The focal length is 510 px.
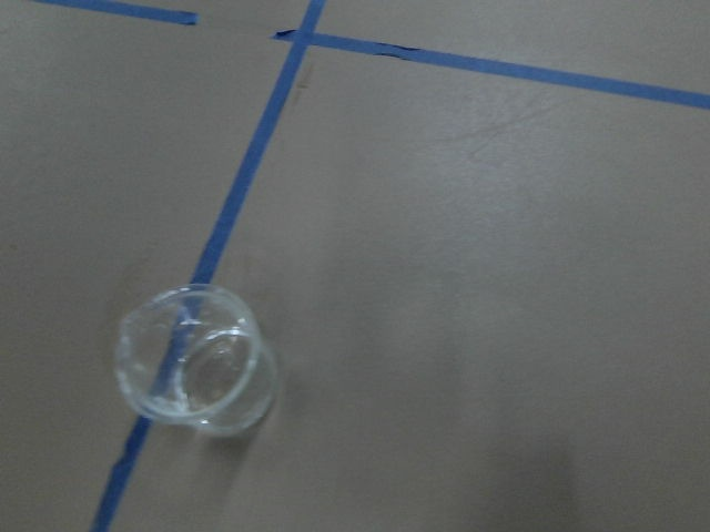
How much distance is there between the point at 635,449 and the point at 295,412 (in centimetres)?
15.2

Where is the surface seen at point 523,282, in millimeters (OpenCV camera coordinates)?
(83, 9, 255)

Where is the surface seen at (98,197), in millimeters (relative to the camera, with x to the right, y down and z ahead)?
(-140, -36, 278)

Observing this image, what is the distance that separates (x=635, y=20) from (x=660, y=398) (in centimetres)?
23.0

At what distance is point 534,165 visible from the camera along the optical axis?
0.28m

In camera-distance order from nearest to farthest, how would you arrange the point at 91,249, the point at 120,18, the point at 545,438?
the point at 545,438
the point at 91,249
the point at 120,18

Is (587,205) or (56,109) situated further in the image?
(56,109)

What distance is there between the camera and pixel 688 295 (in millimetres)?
251

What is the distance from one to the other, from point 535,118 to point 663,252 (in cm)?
9.9

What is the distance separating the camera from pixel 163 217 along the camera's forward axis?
27.2cm

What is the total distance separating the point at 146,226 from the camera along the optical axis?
27.1 cm

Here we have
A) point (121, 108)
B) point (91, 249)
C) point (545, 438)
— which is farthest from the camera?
point (121, 108)

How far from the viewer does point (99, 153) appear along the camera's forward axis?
0.29m

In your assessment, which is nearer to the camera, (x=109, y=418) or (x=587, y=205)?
(x=109, y=418)

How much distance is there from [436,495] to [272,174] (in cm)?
18.0

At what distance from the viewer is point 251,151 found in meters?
0.29

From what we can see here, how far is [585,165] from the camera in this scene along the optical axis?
0.914 ft

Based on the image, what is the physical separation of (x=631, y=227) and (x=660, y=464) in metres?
0.12

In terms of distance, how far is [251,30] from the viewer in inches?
12.56

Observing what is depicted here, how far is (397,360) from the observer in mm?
242

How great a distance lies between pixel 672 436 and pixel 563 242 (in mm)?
101

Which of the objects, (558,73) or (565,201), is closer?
(565,201)

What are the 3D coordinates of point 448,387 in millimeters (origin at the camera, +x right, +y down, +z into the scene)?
(43, 57, 237)
